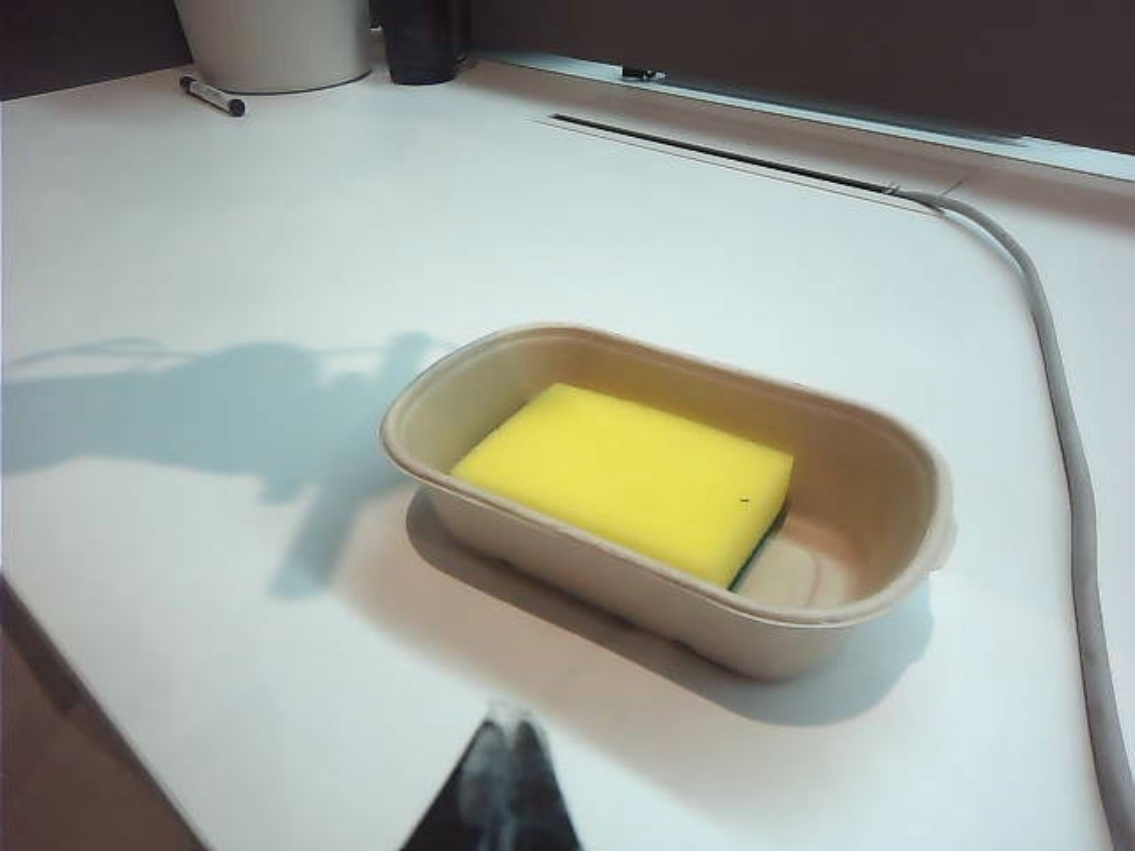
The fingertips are 12.3 cm off the table.
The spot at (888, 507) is 2.8 cm above the table.
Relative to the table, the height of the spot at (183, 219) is 0.0 cm.
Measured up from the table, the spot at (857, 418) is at 4.5 cm.
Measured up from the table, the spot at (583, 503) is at 3.4 cm.
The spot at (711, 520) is 3.3 cm above the table.
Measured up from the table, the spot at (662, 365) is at 4.3 cm.
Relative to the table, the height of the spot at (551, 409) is 3.4 cm.
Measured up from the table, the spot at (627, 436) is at 3.4 cm.
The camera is 20.9 cm above the table.
